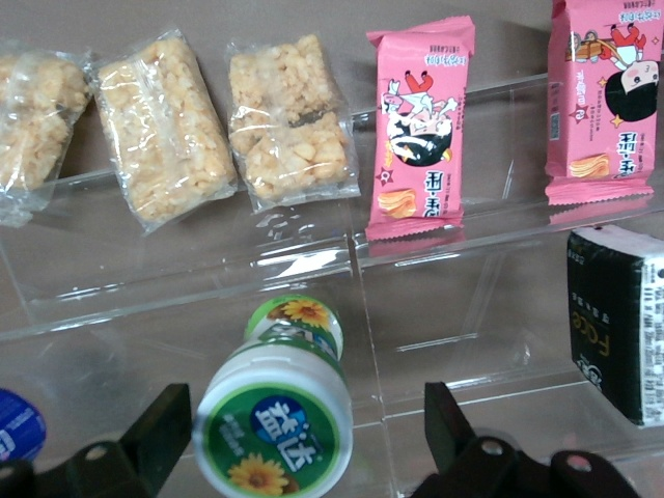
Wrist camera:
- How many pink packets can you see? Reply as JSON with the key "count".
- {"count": 2}
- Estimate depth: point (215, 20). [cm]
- about 26.4 cm
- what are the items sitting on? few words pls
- A clear plastic tiered display
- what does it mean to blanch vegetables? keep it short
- Boil briefly, then cool in ice water
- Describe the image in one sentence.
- A robot gripper faces a clear plastic display holding puffed-grain snacks in clear wrappers, pink snack packets, a white container with a green label and a black pack.
